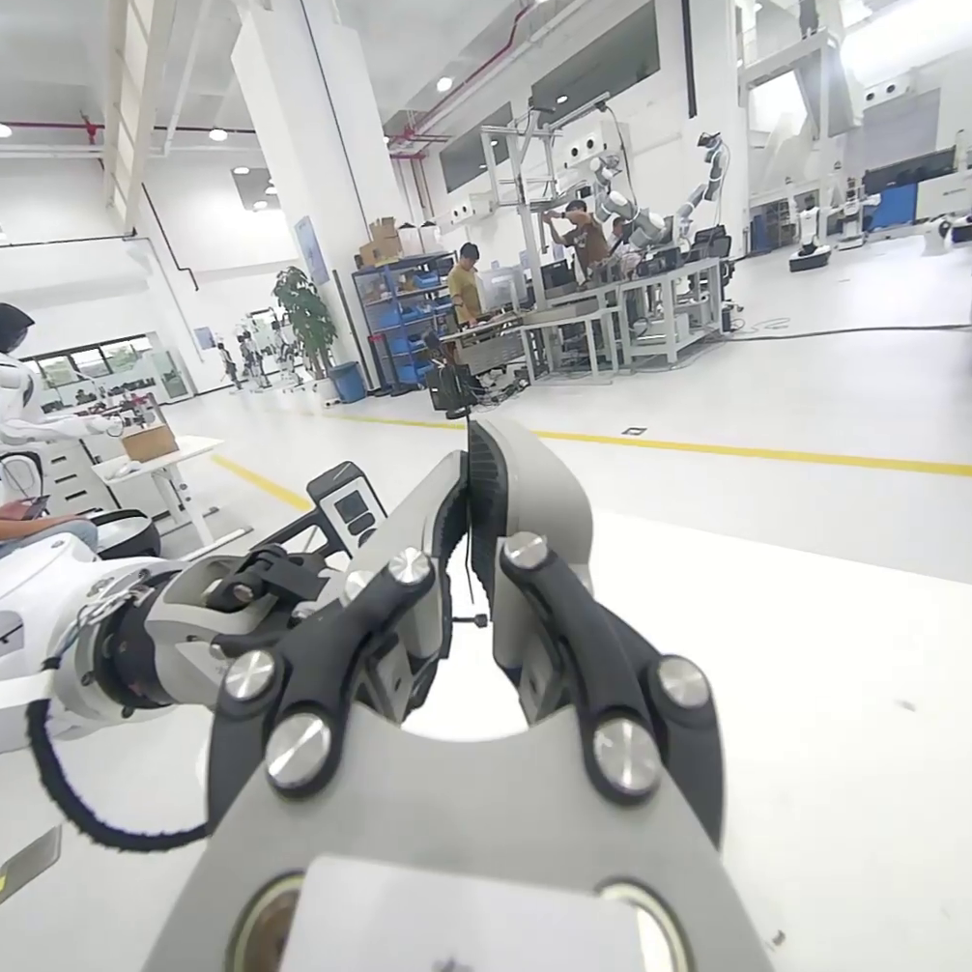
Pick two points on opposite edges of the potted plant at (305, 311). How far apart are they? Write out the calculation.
Real size ≈ 131.9 cm
Opposite edges: (285, 270), (332, 366)
Size in pixels = √((332 - 285)² + (366 - 270)²) = 107 px
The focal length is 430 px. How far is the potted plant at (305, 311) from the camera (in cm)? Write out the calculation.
Distance from the camera = focal length · real size / size in pixels = 430 · 131.9 / 107 = 530.1 cm
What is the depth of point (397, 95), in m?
6.22
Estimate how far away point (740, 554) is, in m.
0.54
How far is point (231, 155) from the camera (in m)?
6.53
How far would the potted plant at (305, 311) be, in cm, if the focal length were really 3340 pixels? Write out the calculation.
Distance from the camera = focal length · real size / size in pixels = 3340 · 131.9 / 107 = 4117.3 cm
